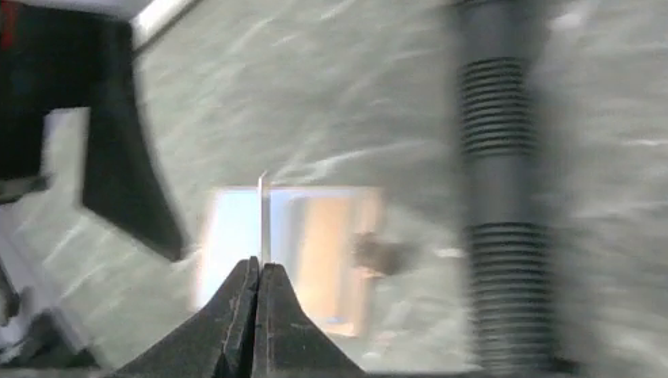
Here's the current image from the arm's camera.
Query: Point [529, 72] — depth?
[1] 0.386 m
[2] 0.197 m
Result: 1
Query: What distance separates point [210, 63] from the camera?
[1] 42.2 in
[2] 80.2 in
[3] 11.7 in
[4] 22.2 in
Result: 4
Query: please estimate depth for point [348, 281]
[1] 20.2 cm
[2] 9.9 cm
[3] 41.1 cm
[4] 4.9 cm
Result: 3
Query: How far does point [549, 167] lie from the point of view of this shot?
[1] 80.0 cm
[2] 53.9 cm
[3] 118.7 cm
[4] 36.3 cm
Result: 4
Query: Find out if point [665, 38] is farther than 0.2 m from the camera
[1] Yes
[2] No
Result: 1
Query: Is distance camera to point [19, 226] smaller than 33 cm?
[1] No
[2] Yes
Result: 1
